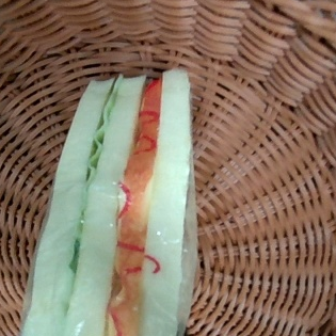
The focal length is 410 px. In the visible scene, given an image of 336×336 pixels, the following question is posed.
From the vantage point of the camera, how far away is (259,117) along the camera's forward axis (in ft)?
0.669

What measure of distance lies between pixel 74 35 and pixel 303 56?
102 mm

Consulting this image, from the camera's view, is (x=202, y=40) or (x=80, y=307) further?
(x=202, y=40)

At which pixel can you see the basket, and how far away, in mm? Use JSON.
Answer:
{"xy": [326, 181], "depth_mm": 209}

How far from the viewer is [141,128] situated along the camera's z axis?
15.0cm

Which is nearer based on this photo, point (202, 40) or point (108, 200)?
point (108, 200)

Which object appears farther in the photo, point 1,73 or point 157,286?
point 1,73

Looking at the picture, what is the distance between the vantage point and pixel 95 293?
122 millimetres

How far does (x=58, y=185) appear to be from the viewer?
142mm

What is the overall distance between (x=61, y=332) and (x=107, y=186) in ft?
0.153

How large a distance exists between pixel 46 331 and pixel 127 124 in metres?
0.075

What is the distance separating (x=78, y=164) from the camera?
14.5cm

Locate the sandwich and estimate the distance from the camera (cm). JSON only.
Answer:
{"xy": [118, 266], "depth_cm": 12.6}

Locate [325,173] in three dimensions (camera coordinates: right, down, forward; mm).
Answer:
(78, 3, 206)

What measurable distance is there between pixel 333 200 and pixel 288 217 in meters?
0.024

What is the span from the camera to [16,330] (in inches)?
8.89

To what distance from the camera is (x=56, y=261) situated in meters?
0.127

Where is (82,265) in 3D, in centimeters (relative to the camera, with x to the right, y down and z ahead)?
(-2.6, 3.0, 12.5)

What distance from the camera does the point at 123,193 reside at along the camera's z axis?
0.444 feet
